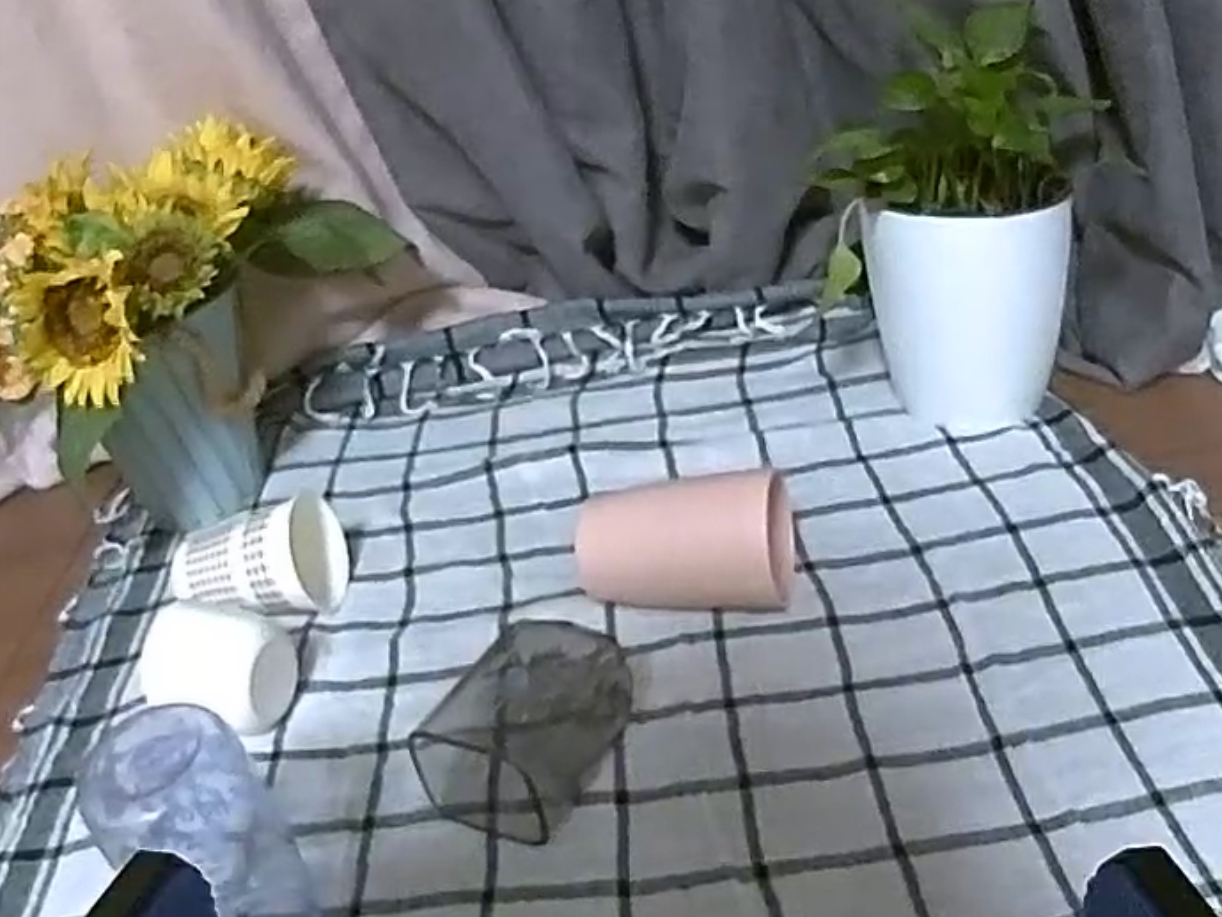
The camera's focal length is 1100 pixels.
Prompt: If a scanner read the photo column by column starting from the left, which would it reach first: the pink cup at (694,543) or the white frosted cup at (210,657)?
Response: the white frosted cup

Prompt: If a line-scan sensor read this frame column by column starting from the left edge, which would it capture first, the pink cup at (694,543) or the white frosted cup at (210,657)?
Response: the white frosted cup

